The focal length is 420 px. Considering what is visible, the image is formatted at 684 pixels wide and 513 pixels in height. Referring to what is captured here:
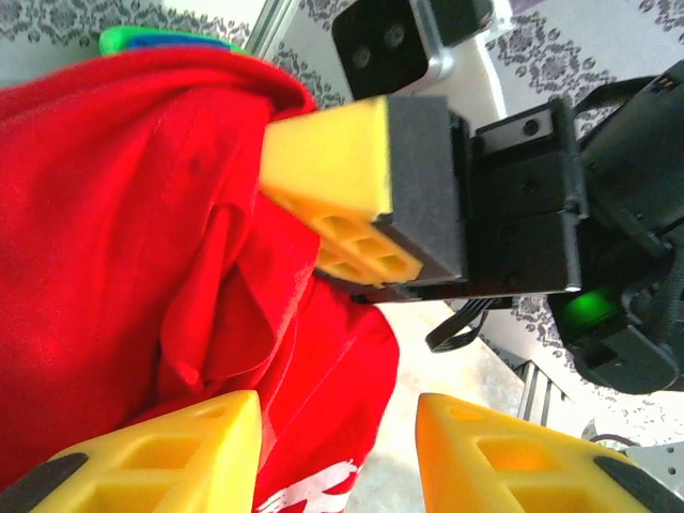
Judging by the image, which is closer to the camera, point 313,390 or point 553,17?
point 313,390

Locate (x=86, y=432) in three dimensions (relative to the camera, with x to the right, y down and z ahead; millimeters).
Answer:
(-61, 42, 102)

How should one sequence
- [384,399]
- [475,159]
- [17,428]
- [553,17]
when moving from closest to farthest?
[17,428] < [475,159] < [384,399] < [553,17]

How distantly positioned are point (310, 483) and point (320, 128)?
0.555 ft

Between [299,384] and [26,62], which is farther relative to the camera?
[26,62]

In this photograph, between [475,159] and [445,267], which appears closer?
[445,267]

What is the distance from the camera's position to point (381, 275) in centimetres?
13.5

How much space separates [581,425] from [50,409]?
2.543ft

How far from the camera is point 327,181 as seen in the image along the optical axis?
0.106 metres

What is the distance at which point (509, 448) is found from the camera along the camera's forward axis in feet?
0.237

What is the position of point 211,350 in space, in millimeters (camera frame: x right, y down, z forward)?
(-32, 23, 109)

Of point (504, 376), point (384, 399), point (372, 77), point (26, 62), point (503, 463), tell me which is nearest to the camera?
point (503, 463)

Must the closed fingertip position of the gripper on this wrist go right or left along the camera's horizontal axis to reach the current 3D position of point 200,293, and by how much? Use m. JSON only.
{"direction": "left", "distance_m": 0.034}

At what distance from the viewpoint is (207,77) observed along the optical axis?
106 mm

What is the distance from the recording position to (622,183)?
181 millimetres

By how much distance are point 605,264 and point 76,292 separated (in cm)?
23.0

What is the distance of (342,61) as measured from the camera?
18.5 centimetres

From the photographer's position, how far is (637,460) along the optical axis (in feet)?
1.215

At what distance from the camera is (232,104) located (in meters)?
0.106

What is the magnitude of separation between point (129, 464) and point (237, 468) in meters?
0.019

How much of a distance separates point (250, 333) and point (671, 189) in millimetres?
182

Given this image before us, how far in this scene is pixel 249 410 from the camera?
0.084 meters

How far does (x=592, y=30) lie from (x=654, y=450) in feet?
1.610

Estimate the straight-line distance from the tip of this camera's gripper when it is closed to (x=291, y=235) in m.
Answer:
0.047

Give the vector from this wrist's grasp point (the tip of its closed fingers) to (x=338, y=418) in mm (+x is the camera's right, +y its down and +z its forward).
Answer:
(1, 40, 103)

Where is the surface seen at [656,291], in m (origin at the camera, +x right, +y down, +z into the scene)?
(0.153, 0.015, 0.198)

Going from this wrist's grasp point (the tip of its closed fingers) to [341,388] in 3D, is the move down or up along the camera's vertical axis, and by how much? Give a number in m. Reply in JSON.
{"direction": "down", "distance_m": 0.024}
